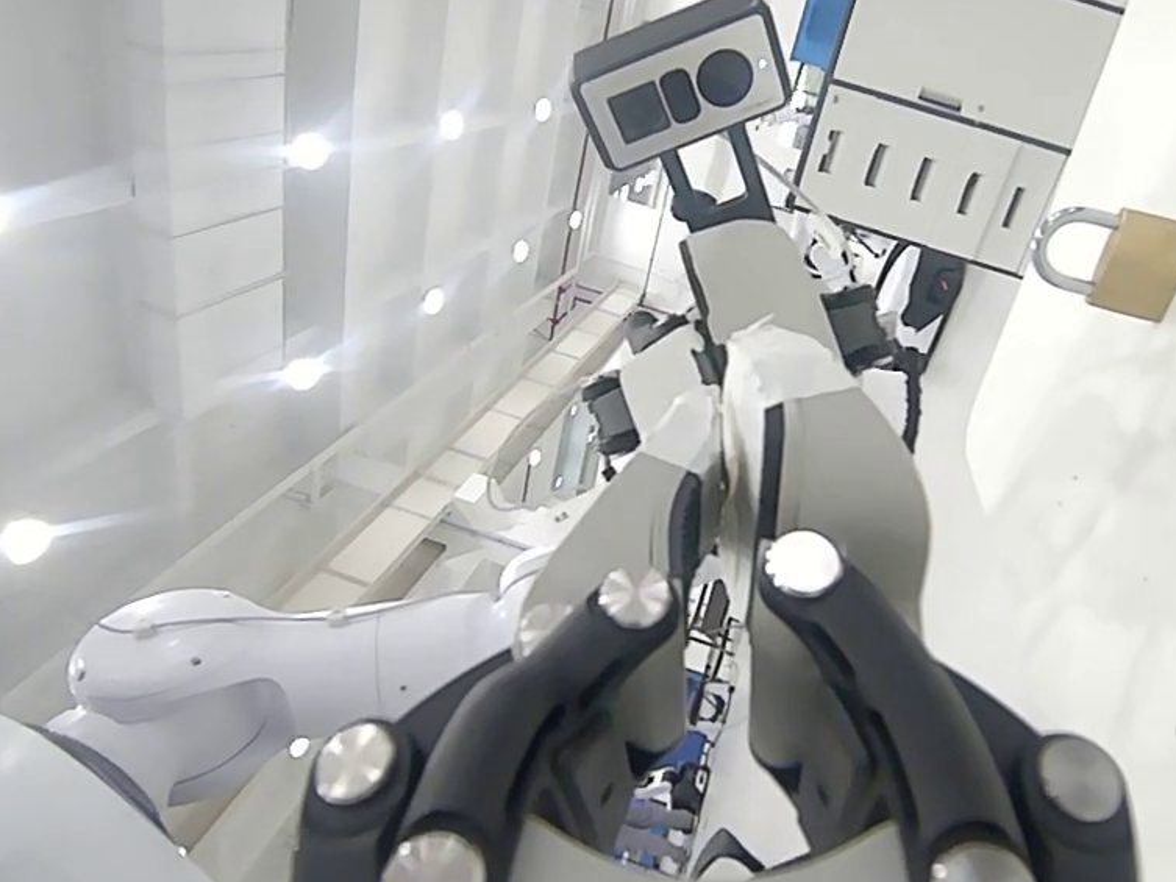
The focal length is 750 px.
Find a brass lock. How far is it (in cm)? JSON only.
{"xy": [1148, 253], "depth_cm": 32.1}
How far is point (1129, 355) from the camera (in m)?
0.35
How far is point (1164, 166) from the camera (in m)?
0.36
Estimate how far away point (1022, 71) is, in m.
1.66
